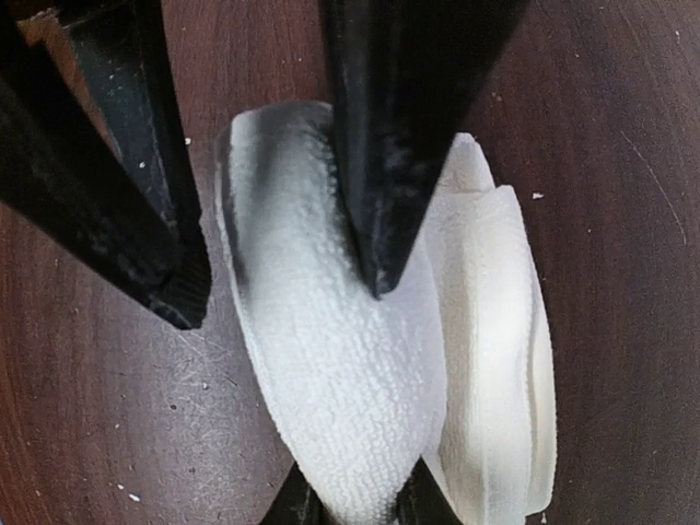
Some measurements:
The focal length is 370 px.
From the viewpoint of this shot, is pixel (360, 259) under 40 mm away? no
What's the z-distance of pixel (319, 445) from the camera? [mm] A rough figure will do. 64
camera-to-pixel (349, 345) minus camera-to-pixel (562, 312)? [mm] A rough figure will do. -49
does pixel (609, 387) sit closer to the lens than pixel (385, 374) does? no
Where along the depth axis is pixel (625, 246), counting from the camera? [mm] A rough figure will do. 113
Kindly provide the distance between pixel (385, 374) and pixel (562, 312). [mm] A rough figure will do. 82
